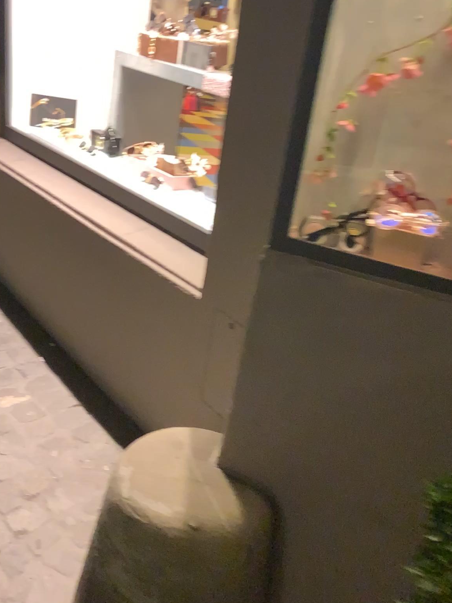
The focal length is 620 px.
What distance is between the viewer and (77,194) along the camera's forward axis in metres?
2.31

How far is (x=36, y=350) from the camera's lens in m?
2.35

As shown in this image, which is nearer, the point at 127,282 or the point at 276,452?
the point at 276,452

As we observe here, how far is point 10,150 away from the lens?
2.68 metres

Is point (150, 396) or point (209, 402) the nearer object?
point (209, 402)

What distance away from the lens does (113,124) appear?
2998 mm

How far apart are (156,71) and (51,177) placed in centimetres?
63

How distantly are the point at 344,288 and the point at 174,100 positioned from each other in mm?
1928

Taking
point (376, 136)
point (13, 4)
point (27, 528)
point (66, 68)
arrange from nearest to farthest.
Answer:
point (376, 136) < point (27, 528) < point (13, 4) < point (66, 68)

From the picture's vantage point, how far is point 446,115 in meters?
1.13

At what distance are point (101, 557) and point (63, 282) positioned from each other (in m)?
1.24

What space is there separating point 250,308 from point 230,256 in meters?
0.35

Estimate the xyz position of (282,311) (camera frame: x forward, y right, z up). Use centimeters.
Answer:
(120, 11, -2)

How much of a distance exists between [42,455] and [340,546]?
95 cm

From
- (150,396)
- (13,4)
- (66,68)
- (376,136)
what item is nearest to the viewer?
(376,136)

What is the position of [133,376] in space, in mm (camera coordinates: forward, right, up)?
(2028, -299, -241)

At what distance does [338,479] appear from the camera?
1275 mm

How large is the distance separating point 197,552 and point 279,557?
23 cm

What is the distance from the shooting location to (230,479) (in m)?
1.33

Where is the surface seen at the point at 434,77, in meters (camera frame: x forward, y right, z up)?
(1.11, 0.38, 0.41)

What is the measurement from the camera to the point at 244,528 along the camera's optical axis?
125cm

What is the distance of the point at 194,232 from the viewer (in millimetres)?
1890
